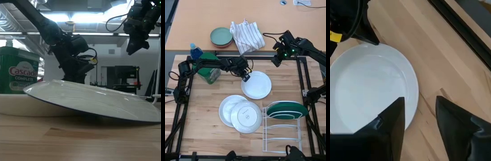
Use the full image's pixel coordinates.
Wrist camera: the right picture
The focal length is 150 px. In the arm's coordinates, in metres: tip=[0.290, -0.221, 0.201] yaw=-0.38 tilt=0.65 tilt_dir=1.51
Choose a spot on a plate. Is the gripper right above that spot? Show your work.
Plate: pixel (366, 89)
Spot straight below the gripper: (434, 113)
Offset right in the image: about -0.153 m
Offset up in the image: about 0.054 m
Image right, in the arm's axes = (cos(yaw), sin(yaw)) = (cos(-0.38), sin(-0.38)) = (0.929, -0.371)
Image up, in the arm's axes = (-sin(yaw), cos(yaw)) = (0.371, 0.929)
Move = offset right * image right + offset up * image up = -0.153 * (0.929, -0.371) + 0.054 * (0.371, 0.929) = (-0.122, 0.107) m
Goal = tip + move = (0.290, -0.221) + (-0.122, 0.107) = (0.168, -0.114) m
Length of the move = sqrt((-0.122)^2 + 0.107^2) = 0.162 m
Lined up (within 0.02 m)? 0.162 >= 0.02, so no
